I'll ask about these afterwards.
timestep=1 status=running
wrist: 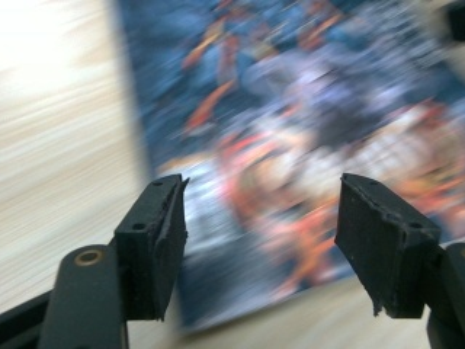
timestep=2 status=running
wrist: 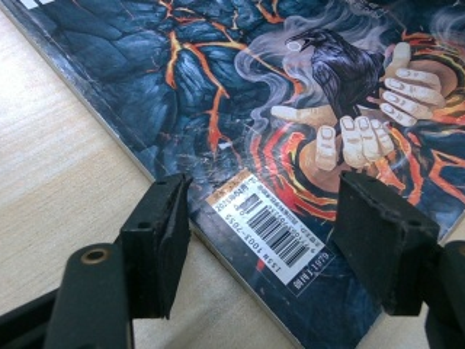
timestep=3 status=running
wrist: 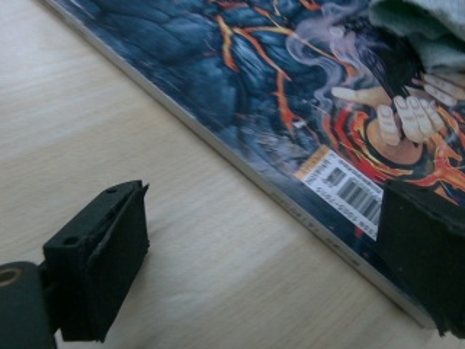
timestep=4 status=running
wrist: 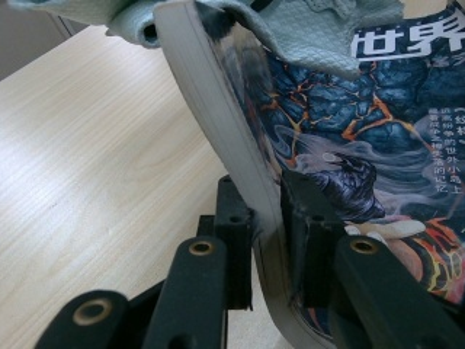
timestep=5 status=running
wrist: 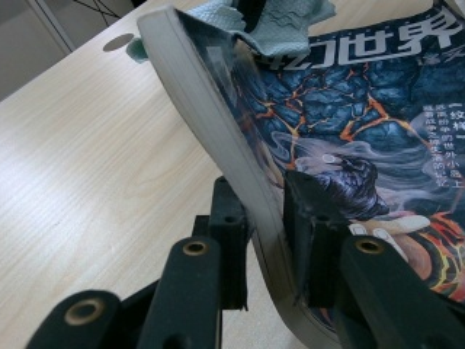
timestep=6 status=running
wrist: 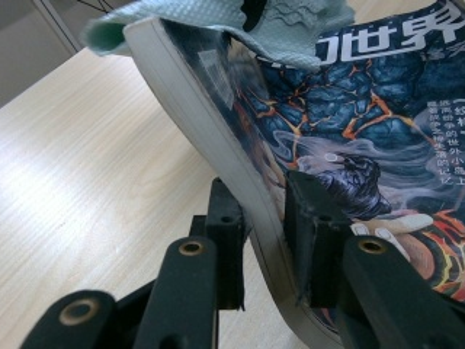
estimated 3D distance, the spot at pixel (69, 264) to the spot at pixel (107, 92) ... 221 millimetres
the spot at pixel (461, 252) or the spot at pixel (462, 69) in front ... the spot at pixel (461, 252)
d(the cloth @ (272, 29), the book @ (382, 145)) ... 95 millimetres
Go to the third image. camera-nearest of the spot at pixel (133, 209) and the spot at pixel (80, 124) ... the spot at pixel (133, 209)
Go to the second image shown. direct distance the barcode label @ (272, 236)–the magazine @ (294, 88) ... 70 millimetres
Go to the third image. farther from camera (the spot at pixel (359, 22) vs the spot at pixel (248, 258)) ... the spot at pixel (359, 22)
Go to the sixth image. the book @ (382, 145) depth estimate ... 177 millimetres
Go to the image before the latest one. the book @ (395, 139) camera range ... 180 millimetres
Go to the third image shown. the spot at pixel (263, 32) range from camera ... 158 millimetres
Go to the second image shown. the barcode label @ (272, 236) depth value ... 95 millimetres
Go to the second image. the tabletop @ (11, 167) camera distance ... 127 millimetres
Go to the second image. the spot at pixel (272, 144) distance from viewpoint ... 113 millimetres
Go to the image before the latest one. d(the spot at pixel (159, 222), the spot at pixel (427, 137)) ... 169 millimetres
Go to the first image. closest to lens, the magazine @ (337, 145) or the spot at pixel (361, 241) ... the spot at pixel (361, 241)
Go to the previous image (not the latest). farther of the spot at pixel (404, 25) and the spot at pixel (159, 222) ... the spot at pixel (404, 25)
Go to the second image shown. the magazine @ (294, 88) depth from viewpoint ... 134 millimetres
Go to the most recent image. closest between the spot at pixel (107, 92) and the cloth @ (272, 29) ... the cloth @ (272, 29)
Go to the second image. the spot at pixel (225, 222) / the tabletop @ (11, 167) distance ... 93 millimetres
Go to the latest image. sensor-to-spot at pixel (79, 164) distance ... 281 millimetres
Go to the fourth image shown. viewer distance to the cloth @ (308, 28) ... 123 millimetres
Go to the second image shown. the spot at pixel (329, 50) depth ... 153 millimetres
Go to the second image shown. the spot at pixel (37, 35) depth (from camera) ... 153 millimetres
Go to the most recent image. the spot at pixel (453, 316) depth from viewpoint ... 48 millimetres
